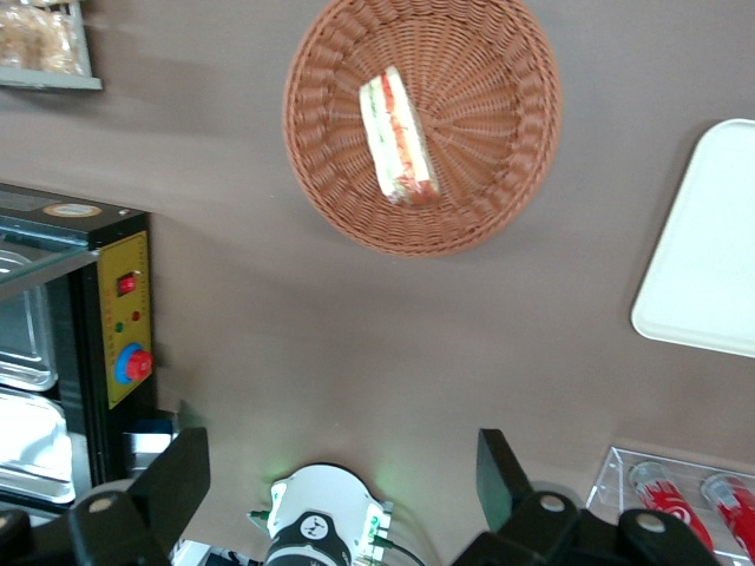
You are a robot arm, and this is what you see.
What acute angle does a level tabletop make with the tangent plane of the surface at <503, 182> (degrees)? 50
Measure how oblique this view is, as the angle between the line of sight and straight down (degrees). 22
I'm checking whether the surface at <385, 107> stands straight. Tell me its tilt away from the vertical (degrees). 47
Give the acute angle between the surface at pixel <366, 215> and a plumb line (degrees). 38
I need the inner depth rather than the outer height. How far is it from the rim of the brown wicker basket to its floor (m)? 0.044
